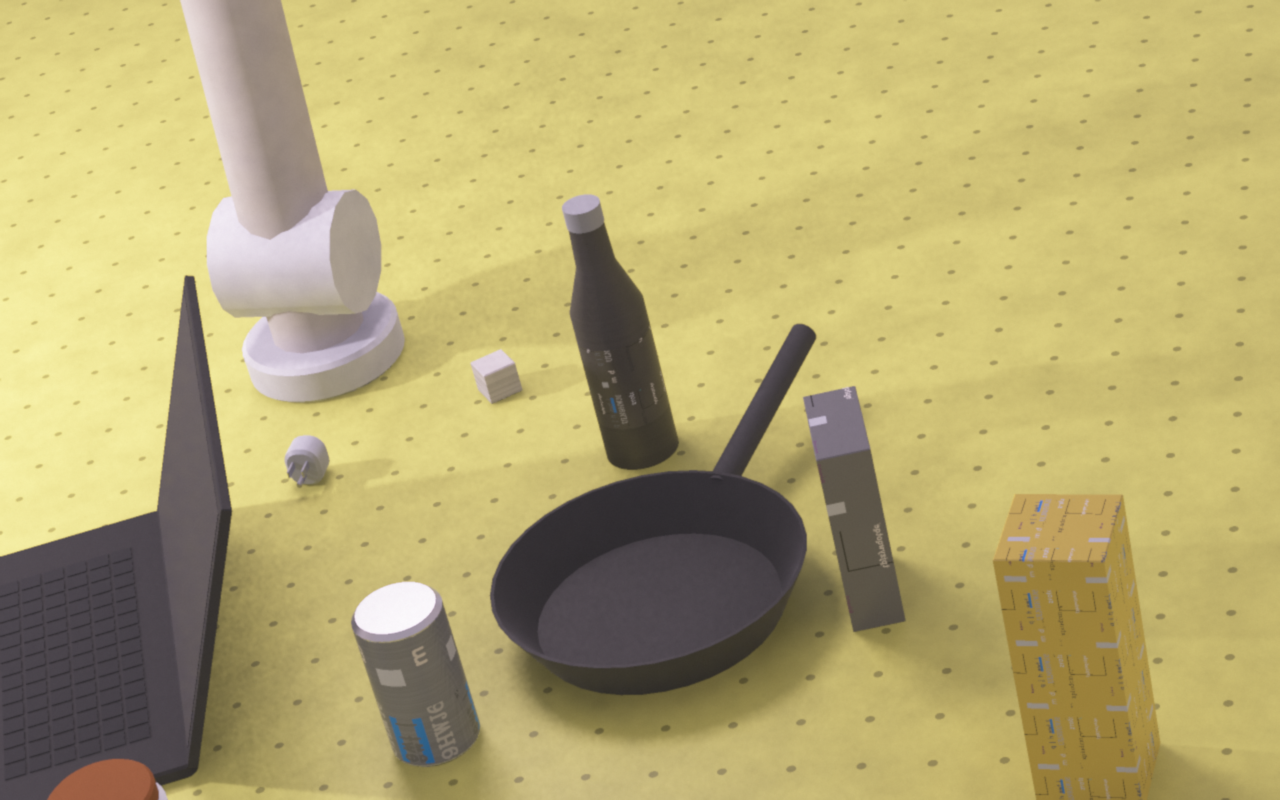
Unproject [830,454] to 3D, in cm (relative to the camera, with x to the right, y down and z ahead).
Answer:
(13.3, 3.8, 206.2)

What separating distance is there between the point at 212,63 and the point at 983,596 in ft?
2.625

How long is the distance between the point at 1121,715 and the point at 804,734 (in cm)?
26.6

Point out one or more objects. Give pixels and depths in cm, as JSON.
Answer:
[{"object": "box", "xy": [854, 508], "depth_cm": 208.3}]

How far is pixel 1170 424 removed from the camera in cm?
227.5

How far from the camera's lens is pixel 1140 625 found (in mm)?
1910

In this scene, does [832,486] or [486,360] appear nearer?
[832,486]

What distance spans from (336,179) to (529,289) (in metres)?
0.353

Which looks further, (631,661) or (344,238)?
(344,238)

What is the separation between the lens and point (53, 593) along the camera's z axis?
2383 millimetres

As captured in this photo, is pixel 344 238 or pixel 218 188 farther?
pixel 218 188

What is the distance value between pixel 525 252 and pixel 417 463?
0.333 metres

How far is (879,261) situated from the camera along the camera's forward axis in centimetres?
257.1

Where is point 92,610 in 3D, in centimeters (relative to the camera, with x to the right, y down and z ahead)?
(-43.6, 16.8, 235.2)

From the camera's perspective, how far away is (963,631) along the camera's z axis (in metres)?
2.115

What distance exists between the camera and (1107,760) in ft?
6.231

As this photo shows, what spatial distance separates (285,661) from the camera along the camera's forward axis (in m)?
2.260

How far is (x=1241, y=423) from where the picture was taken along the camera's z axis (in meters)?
2.256
